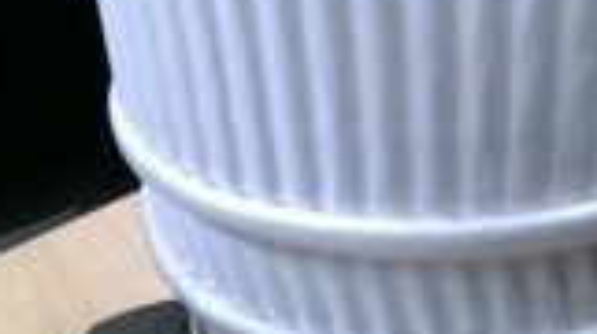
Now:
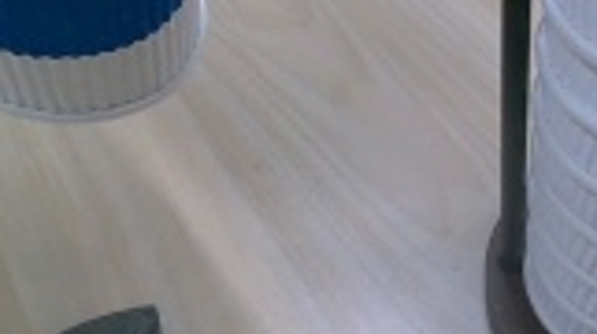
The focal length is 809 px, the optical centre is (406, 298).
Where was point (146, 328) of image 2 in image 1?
on the gripper
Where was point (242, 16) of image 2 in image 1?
out of view
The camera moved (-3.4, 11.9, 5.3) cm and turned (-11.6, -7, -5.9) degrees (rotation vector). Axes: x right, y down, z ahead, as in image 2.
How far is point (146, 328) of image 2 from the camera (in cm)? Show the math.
Match in image 1: it moves with the camera, so can't triangulate
Depth by eye ≈ 8.9 cm
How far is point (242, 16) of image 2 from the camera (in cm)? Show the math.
Match in image 1: out of view, so can't triangulate
Depth by eye ≈ 35.3 cm
